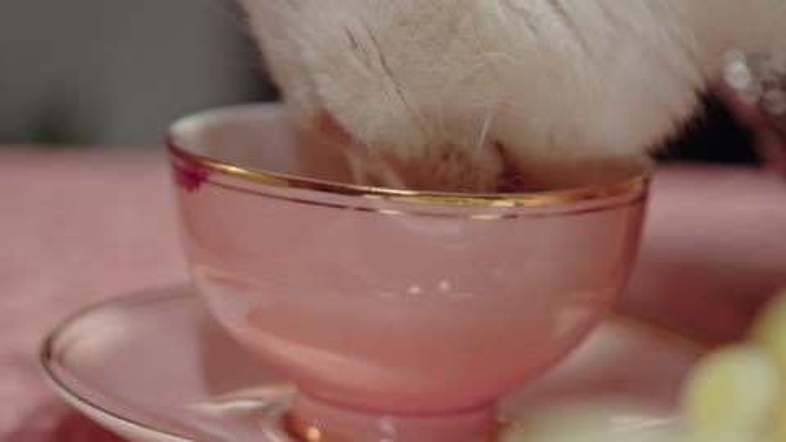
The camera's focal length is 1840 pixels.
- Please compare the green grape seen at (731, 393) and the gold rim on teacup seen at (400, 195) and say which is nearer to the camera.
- The green grape.
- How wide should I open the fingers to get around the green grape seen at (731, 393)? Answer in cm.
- 1.5 cm.
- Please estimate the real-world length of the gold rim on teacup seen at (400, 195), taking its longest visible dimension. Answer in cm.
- 10.6 cm.
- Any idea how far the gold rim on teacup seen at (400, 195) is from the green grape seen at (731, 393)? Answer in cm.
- 13.5 cm.
